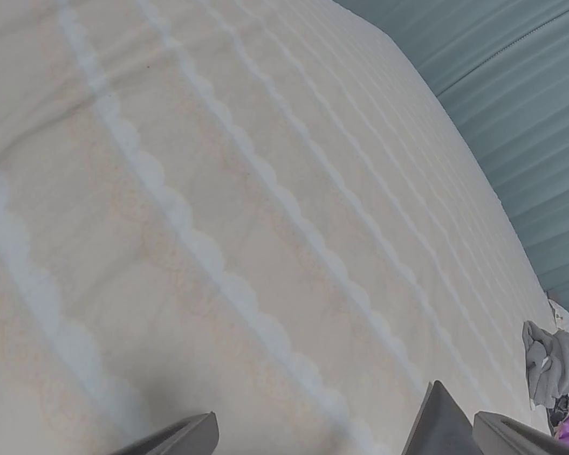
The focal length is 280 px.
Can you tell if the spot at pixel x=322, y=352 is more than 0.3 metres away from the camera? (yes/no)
No.
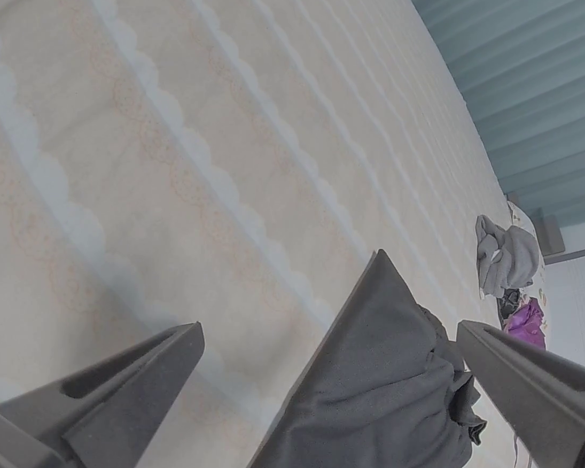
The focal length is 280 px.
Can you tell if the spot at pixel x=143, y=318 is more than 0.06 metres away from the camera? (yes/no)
Yes.
